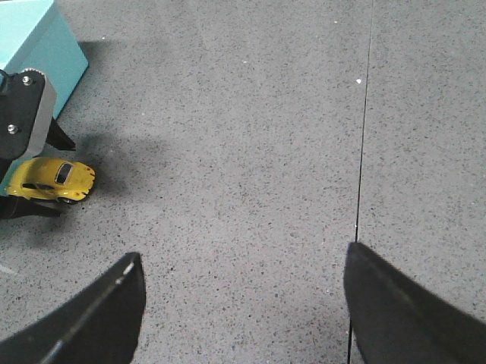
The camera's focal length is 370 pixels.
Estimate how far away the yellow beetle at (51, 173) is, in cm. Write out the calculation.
True span ~ 4.6 cm
Edges: (48, 199), (53, 158)
Span in the image = sqrt((53 - 48)**2 + (199 - 158)**2) = 41 px
Distance from the camera = focal length * true span / span in the image = 370 * 4.6 / 41 = 41.5 cm
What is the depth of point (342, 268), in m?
0.32
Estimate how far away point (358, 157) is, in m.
0.38
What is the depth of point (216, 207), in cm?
38.3
